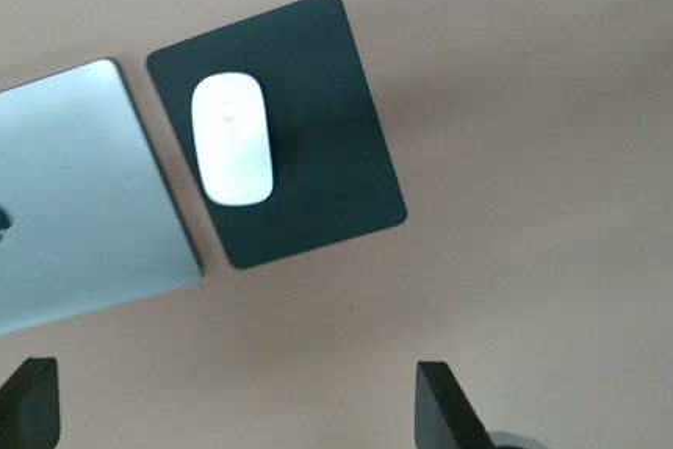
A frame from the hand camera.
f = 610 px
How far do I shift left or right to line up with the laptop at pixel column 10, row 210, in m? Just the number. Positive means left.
0.222
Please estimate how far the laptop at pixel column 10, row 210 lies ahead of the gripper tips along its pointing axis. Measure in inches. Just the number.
14.1
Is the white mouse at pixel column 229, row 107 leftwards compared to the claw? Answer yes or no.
yes
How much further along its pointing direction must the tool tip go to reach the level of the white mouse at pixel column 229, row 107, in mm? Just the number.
323
